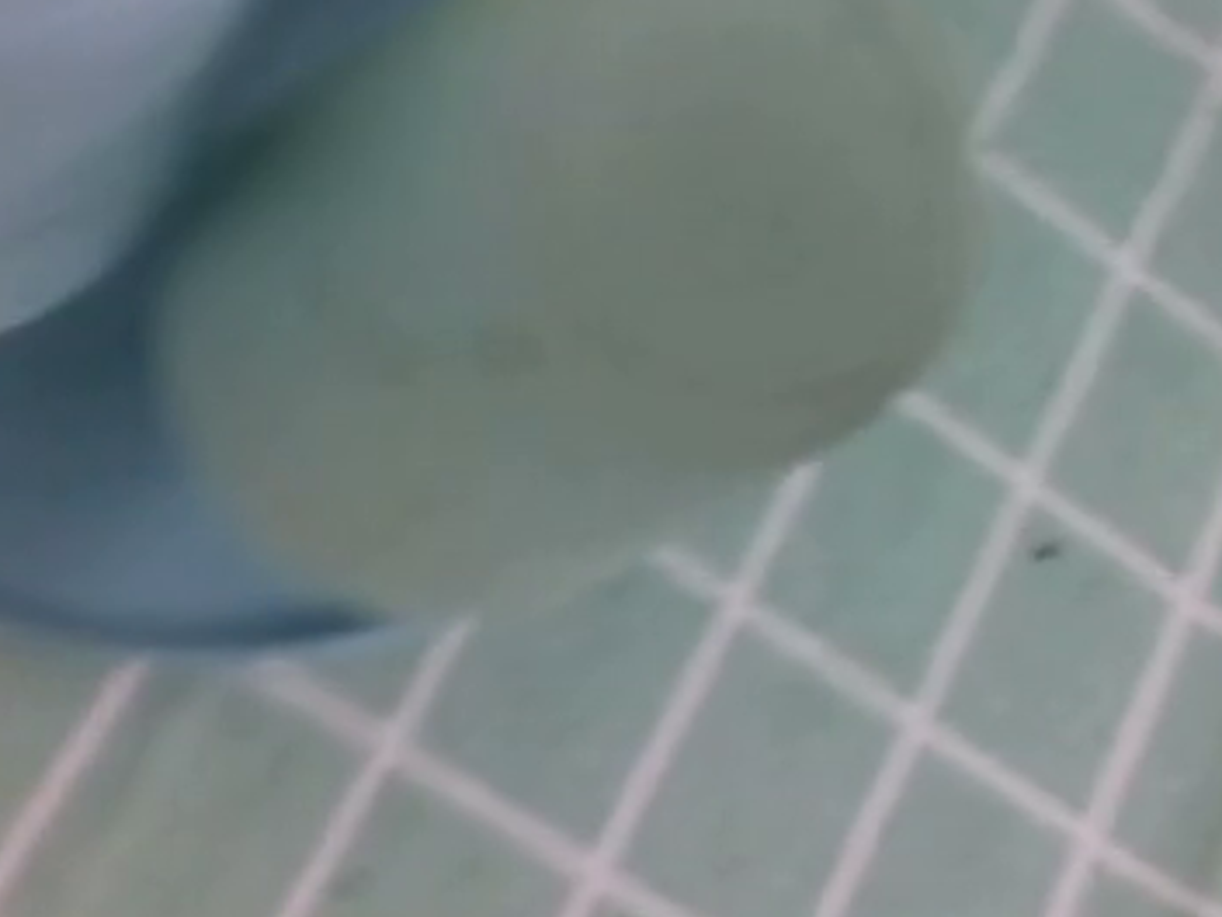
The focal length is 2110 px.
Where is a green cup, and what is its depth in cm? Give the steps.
Position in the image: (557, 248)
Opposite edges: (422, 11), (713, 501)
Span in the image = √((713 - 422)² + (501 - 11)²) = 570 px
Physical span ≈ 5.6 cm
Distance from the camera = focal length × physical span / span in the image = 2110 × 5.6 / 570 = 20.7 cm
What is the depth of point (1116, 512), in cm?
38.0
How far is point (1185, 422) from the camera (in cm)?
39.0
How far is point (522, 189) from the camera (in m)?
0.19
